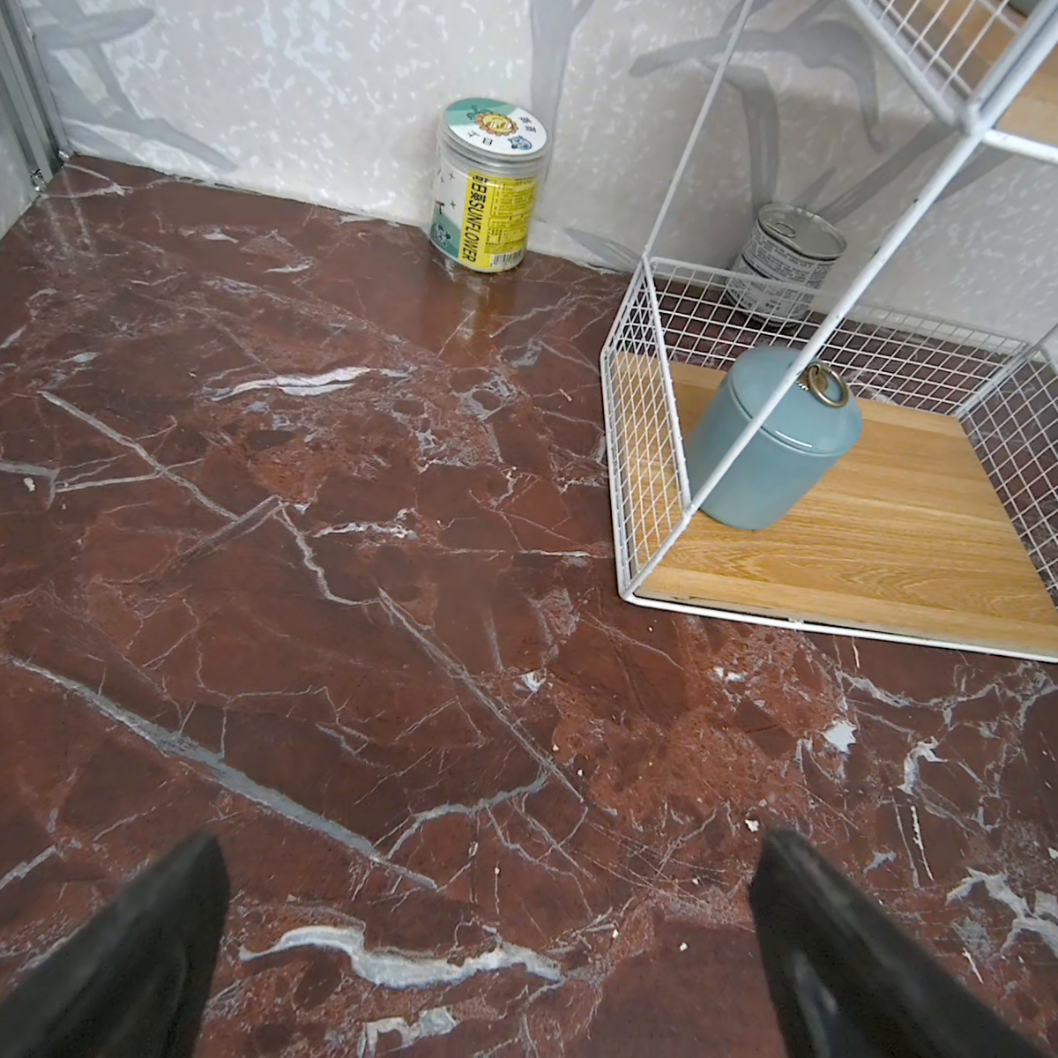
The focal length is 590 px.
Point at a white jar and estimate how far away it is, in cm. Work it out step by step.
Location: (494, 141)
Edges: (435, 179), (537, 191)
Apparent span = sqrt((537 - 435)^2 + (191 - 179)^2) = 103 px
Physical span ≈ 7.6 cm
Depth = focal length * physical span / apparent span = 590 * 7.6 / 103 = 43.5 cm
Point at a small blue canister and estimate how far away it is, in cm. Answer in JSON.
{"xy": [811, 428], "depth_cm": 30.6}
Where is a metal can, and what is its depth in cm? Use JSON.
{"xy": [793, 248], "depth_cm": 47.0}
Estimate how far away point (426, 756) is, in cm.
27.8
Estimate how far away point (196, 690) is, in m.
0.274
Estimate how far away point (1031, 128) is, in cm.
14.7
